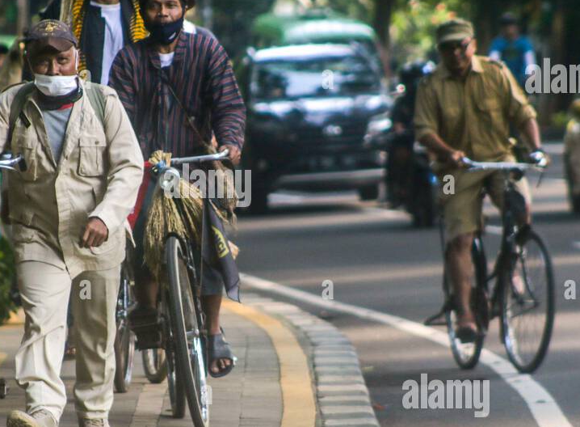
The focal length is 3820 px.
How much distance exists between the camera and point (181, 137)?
16.8 metres

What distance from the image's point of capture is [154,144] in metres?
16.8

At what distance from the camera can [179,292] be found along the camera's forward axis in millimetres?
15634

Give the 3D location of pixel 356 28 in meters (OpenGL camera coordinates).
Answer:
(1.20, 3.33, -69.11)

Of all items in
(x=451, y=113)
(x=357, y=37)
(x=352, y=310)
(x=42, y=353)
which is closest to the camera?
(x=42, y=353)

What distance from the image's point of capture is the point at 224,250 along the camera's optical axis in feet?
53.5

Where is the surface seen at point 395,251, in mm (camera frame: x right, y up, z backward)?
(952, -339, -34559)

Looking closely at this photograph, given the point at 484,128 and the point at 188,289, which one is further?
the point at 484,128

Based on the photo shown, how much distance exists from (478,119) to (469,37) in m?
0.46

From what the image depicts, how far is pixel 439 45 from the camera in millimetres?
20133

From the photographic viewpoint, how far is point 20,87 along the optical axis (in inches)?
595

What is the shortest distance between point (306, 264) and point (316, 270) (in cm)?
103

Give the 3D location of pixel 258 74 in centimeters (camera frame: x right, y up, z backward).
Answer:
(-38, 166, -4594)

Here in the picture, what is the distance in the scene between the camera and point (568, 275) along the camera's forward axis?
29.3 meters

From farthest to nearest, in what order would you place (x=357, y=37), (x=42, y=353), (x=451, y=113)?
(x=357, y=37), (x=451, y=113), (x=42, y=353)

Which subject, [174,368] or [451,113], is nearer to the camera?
[174,368]

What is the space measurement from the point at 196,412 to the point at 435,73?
565 cm

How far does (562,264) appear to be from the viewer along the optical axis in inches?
1220

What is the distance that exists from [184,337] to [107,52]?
247 centimetres

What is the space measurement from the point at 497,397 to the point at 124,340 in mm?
2225

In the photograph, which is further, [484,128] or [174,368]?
[484,128]

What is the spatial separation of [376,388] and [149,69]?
3.44 metres

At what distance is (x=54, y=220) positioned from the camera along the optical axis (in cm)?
1480
